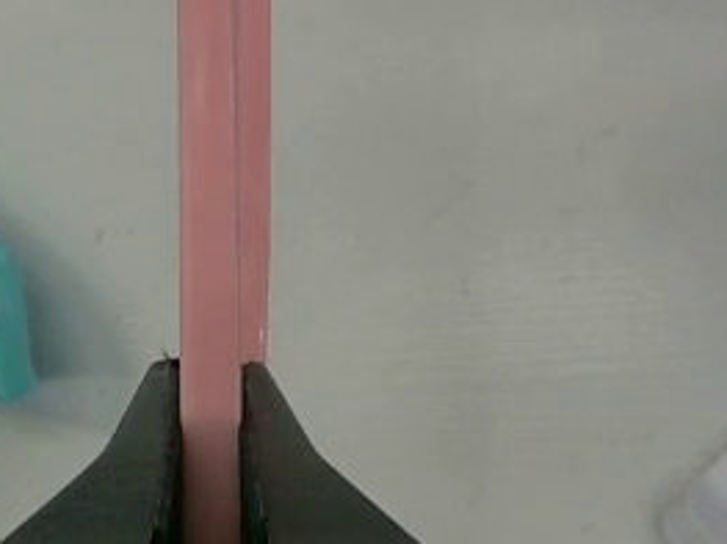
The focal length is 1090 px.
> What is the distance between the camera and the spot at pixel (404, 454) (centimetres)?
42.9
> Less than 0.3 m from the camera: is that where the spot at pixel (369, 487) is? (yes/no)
No
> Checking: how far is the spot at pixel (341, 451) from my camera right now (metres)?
0.433
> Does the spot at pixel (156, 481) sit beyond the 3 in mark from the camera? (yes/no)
Yes
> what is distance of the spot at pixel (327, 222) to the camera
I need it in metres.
0.453
